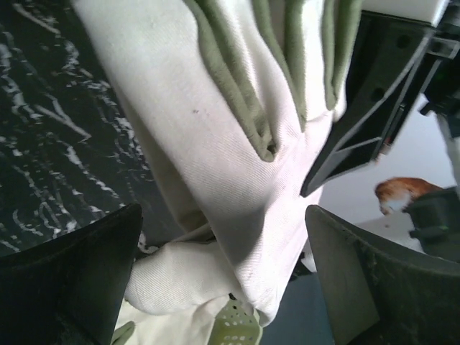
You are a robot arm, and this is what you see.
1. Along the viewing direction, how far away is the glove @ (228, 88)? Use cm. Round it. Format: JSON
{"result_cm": 10}
